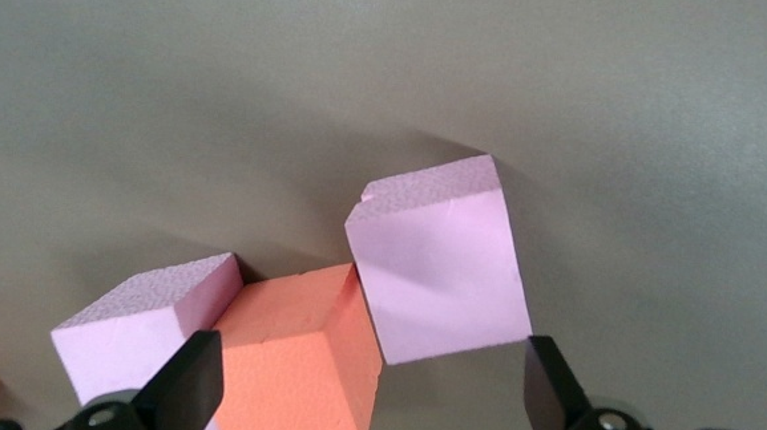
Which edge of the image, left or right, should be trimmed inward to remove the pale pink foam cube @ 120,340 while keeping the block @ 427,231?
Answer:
Left
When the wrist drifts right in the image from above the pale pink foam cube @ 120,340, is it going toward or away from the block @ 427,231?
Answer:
Toward
